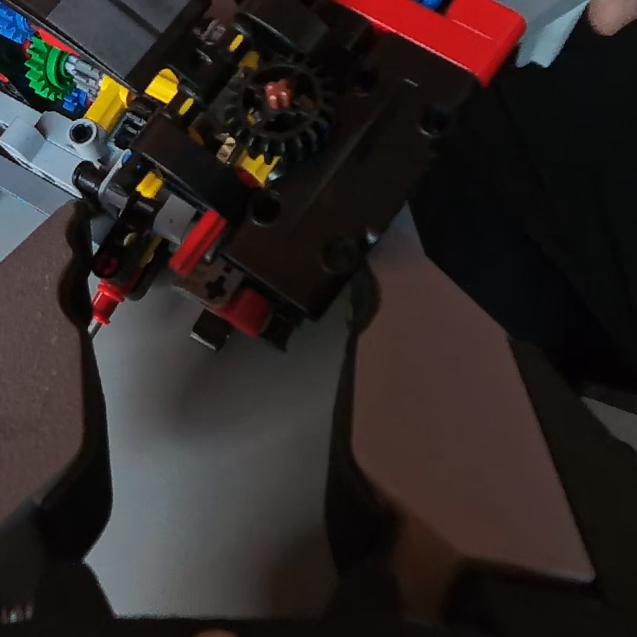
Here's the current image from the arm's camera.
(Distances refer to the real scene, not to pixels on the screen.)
Point x=11, y=67 and point x=433, y=465 sit about thirteen centimetres from each other.
Point x=356, y=445 and point x=292, y=174 sit about five centimetres from each other.
Point x=10, y=343 and point x=210, y=469 sit about seven centimetres from each other.
The z-distance from the camera to point x=210, y=469 is fourteen centimetres.
